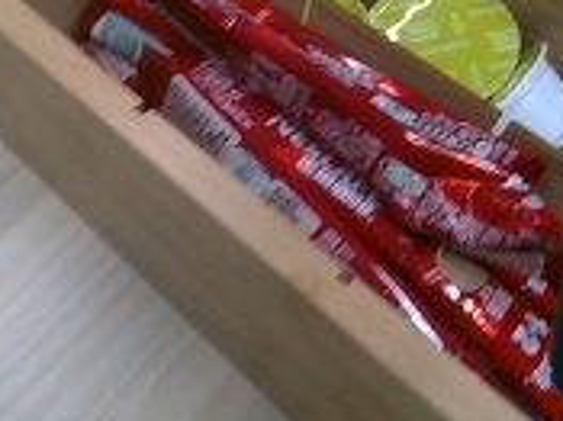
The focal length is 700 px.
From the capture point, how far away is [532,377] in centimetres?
17.6

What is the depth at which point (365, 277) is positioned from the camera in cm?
17.7

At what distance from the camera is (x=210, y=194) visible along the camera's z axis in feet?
0.569

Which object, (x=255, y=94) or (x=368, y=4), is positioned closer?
(x=255, y=94)

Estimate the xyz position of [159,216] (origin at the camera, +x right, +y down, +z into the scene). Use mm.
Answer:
(-35, 2, 195)

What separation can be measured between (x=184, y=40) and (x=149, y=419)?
4.64 inches

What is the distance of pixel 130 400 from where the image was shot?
21.6 centimetres

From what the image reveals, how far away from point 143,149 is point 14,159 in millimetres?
104

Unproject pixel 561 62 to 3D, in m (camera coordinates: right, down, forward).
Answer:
(0.096, -0.052, 0.258)

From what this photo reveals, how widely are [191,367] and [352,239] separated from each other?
7.8 centimetres

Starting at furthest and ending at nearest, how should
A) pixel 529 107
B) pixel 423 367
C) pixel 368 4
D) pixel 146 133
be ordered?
pixel 368 4, pixel 529 107, pixel 146 133, pixel 423 367

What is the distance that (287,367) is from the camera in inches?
7.75

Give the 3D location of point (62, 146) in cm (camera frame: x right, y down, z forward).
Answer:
(-7.0, -2.1, 21.7)

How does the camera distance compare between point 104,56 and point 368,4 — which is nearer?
point 104,56

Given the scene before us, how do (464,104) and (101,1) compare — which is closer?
(464,104)

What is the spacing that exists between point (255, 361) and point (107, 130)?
0.268ft

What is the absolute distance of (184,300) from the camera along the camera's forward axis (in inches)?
8.75

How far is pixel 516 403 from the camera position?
0.178 meters

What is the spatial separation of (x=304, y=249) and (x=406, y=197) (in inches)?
1.32

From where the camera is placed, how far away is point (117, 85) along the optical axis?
18.9 centimetres

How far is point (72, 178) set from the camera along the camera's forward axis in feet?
0.749

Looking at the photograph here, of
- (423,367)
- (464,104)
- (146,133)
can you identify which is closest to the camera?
(423,367)

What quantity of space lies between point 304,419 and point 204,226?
72 mm
